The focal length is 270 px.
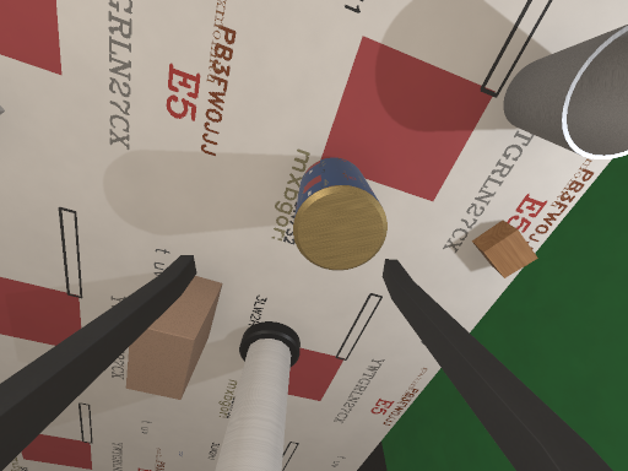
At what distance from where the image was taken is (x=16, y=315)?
15.56 inches

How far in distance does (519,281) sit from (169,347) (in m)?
0.701

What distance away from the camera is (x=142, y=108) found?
270 millimetres

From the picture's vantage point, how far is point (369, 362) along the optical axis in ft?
1.435

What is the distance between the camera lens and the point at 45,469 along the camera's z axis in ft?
1.968

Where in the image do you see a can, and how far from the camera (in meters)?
(337, 216), 0.203 meters

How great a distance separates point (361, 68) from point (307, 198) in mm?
147

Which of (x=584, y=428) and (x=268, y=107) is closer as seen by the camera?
(x=268, y=107)

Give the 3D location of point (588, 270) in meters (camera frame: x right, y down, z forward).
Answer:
(0.497, 0.063, 0.491)

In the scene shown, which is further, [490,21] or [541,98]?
[490,21]

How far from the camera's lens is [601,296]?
1.513 ft

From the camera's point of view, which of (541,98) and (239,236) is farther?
(239,236)

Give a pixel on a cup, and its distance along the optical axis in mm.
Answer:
(590, 98), 241 mm

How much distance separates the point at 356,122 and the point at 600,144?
19.9cm

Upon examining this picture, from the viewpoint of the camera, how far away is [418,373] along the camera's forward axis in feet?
1.474

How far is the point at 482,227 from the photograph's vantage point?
328mm

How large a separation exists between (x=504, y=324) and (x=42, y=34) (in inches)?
34.10

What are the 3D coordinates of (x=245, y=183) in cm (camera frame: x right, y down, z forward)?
(-7.6, -5.8, 30.4)

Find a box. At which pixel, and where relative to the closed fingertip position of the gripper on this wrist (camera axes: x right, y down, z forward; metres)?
(174, 342), offset (-0.133, 0.096, 0.141)

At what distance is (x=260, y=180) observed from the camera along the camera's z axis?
0.303 metres

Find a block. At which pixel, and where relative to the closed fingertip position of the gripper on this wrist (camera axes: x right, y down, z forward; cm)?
(504, 248), offset (23.0, -0.1, 16.8)
